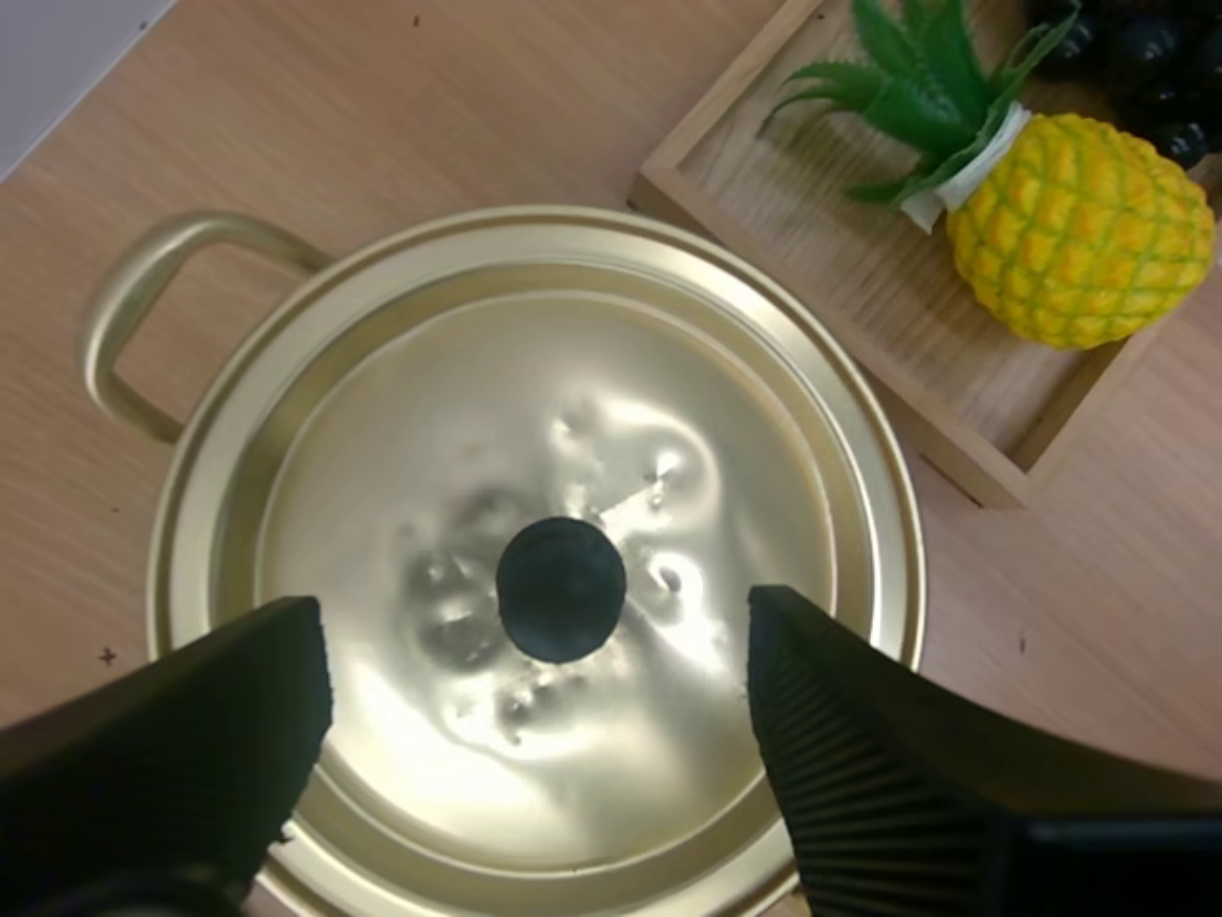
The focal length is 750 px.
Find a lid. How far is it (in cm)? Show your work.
Location: (573, 365)
Edge pixels: (149, 561), (923, 561)
Span in pixels = 923 − 149 = 774 px
Real span ≈ 17.2 cm
Distance from the camera = focal length × real span ÷ span in pixels = 750 × 17.2 ÷ 774 = 16.7 cm
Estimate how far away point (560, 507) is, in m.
0.164
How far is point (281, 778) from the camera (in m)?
0.104
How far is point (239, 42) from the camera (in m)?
0.234
